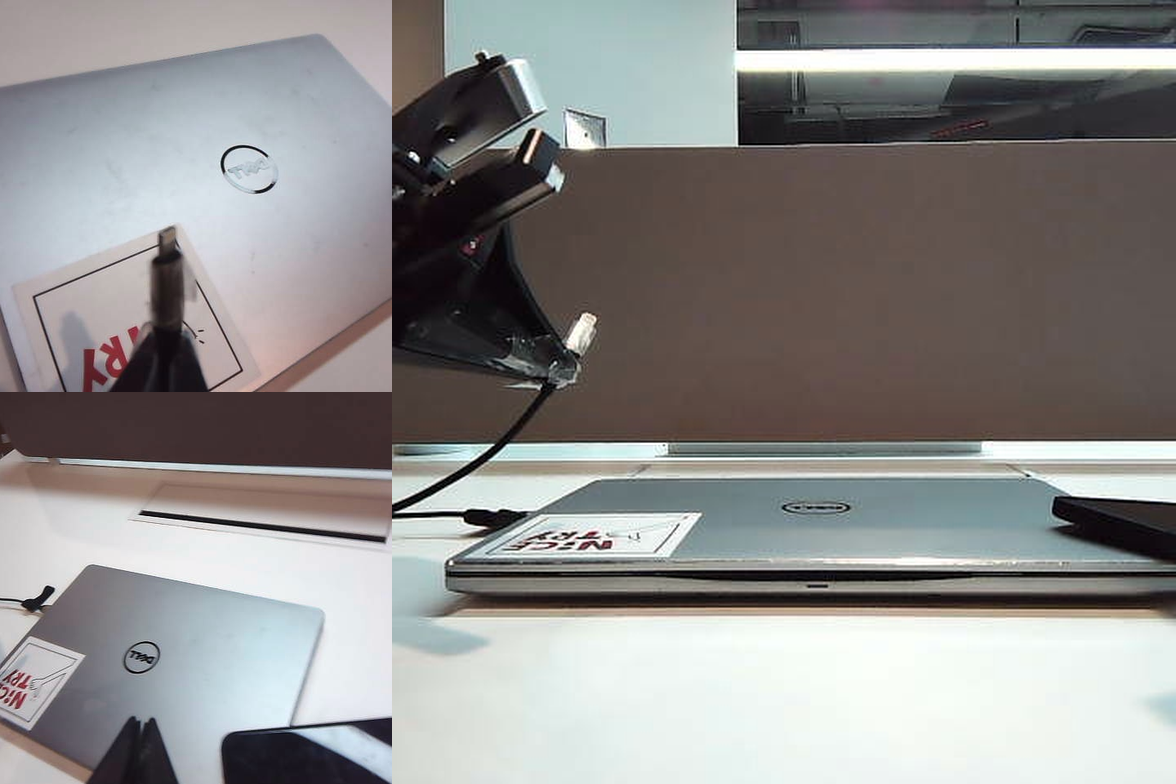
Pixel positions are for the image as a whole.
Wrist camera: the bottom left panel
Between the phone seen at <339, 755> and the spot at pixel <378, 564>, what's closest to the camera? the phone seen at <339, 755>
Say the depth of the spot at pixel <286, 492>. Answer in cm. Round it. about 60 centimetres
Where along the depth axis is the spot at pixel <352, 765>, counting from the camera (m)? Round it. about 0.31 metres
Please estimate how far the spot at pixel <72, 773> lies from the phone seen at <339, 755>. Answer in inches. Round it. about 9 inches
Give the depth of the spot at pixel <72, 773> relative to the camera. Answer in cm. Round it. about 36 centimetres
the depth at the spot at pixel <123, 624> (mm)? about 447 millimetres
